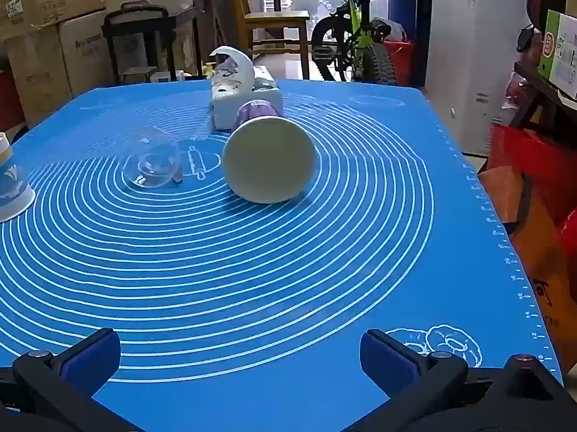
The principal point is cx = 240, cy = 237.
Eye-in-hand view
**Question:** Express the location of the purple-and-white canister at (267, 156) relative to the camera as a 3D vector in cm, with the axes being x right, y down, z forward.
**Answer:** (1.9, -7.7, 31.5)

